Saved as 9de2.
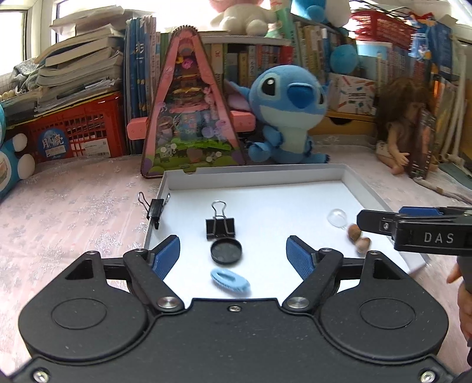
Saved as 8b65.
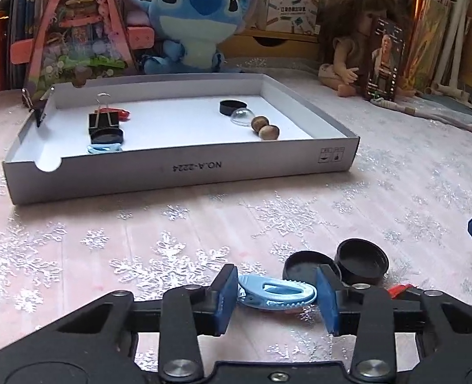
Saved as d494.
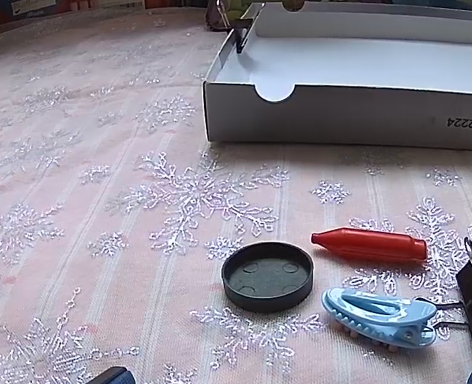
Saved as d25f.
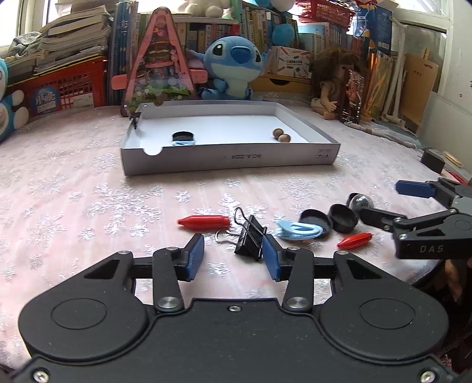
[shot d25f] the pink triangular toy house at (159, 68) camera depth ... 42.5 centimeters.
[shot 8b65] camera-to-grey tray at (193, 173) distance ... 24.9 centimeters.
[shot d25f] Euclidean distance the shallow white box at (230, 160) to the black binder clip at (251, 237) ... 12.2 centimeters.
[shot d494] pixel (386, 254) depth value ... 19.1 centimeters.
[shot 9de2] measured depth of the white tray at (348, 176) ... 34.6 centimeters.
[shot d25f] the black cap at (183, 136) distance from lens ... 32.4 centimeters.
